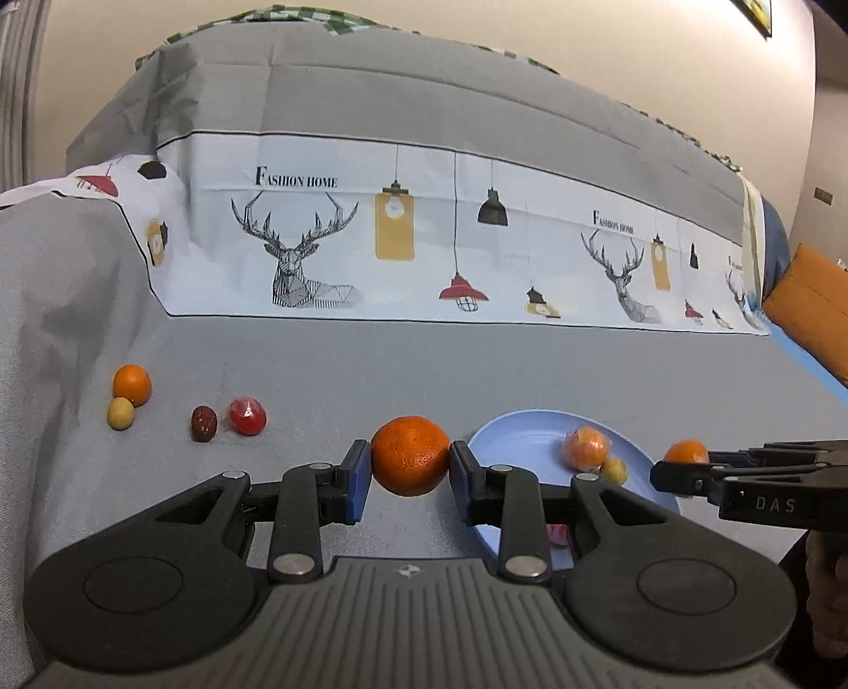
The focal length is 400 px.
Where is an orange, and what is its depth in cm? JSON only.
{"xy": [411, 448], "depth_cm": 15.1}
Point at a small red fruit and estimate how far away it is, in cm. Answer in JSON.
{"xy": [248, 417], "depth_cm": 29.5}
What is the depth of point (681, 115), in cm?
81.5
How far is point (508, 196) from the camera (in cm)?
63.4
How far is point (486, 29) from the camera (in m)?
0.642
